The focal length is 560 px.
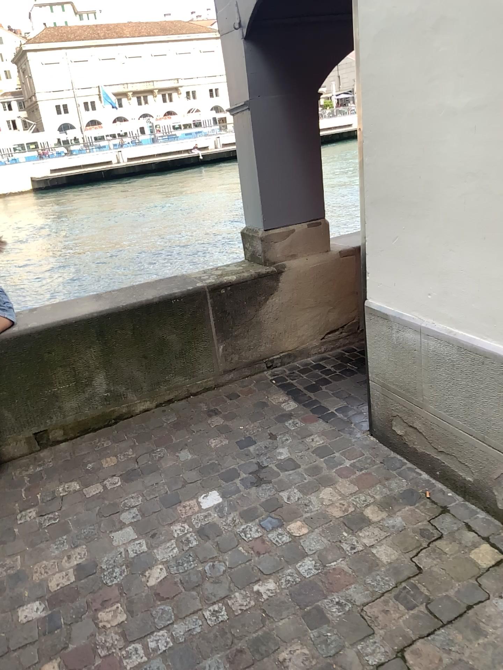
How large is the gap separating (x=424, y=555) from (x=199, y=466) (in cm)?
118

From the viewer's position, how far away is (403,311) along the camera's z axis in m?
2.32

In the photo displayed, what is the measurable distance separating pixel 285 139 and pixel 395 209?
1.44 m

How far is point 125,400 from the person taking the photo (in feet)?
11.0

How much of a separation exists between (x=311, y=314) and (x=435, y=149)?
1920 mm

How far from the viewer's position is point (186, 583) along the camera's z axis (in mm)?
2041

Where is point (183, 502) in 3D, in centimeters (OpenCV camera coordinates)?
(-30, 79, 251)

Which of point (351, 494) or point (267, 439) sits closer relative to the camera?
point (351, 494)

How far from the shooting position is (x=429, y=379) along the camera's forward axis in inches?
87.6

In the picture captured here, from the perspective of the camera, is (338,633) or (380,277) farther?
(380,277)

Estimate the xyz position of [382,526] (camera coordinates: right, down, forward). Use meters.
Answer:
(0.52, 0.78, 2.19)

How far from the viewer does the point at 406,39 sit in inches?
78.0

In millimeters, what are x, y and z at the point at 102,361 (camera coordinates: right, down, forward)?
(-858, 194, 3223)

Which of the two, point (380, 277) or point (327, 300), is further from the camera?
point (327, 300)

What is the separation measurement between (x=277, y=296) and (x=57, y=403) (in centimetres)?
150

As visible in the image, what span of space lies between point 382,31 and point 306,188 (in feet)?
4.99

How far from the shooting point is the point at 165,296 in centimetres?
334

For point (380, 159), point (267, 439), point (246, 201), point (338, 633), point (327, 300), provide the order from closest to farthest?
point (338, 633) < point (380, 159) < point (267, 439) < point (246, 201) < point (327, 300)

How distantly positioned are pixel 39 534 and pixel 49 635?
62cm

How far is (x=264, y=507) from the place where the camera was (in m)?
2.40

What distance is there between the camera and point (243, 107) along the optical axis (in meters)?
3.31

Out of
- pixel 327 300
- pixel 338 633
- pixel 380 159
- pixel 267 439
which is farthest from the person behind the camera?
pixel 327 300

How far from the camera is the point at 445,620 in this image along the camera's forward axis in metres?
1.74
